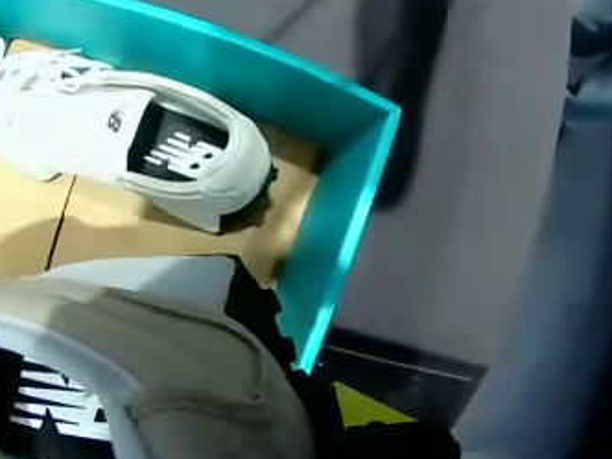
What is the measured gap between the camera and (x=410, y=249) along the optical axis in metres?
0.38

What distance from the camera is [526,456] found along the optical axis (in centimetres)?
140.1

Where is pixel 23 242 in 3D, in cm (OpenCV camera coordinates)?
(-26.6, 0.9, 29.7)

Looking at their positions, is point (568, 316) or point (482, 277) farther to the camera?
point (568, 316)

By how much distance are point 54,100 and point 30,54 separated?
0.09m

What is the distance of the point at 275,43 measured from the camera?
0.35 meters

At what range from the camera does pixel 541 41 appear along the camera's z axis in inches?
16.52

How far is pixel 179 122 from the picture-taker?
0.28 metres

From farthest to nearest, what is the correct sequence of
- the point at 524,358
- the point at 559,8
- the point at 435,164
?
1. the point at 524,358
2. the point at 559,8
3. the point at 435,164

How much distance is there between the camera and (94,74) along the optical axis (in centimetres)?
22.1

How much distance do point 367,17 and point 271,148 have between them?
179 millimetres

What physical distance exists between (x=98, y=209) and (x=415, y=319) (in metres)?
0.33

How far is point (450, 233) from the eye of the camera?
392 mm

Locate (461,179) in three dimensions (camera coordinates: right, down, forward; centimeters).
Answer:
(16.6, -5.4, 39.3)

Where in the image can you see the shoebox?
(360, 198)

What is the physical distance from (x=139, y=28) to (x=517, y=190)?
16.43 inches

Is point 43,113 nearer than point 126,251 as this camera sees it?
Yes

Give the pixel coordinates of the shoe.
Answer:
(146,430)

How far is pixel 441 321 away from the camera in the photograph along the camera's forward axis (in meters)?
0.40
